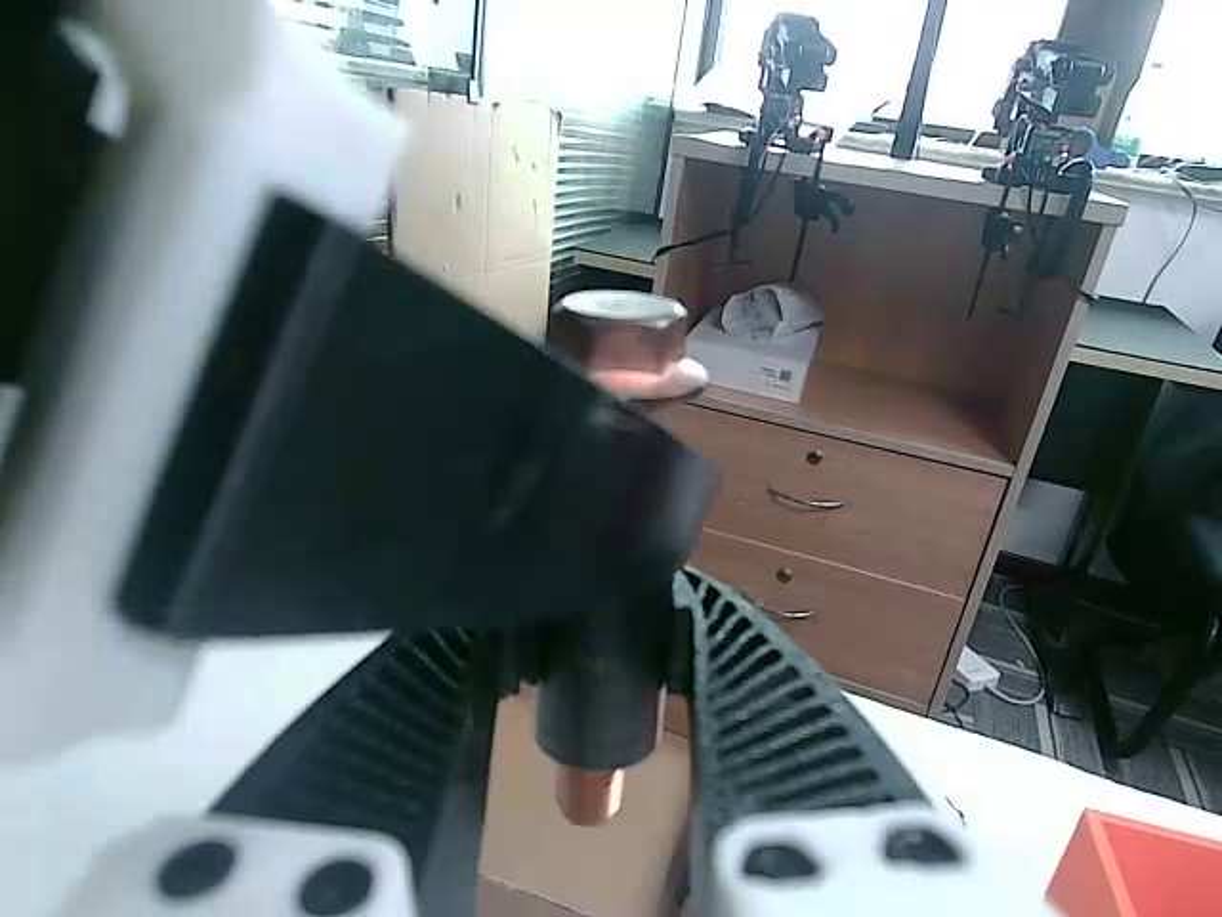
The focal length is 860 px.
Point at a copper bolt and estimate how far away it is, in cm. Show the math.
Location: (587, 793)
Edges: (557, 795), (621, 800)
Size in the image = √((621 − 557)² + (800 − 795)²) = 64 px
Real size ≈ 1.1 cm
Depth = focal length × real size / size in the image = 860 × 1.1 / 64 = 14.8 cm
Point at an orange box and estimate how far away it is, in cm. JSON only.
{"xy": [1121, 851], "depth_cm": 33.2}
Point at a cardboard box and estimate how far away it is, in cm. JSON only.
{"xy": [760, 367], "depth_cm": 116.4}
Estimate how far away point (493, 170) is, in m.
1.23
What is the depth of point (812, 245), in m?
1.28
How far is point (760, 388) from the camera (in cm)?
117.1
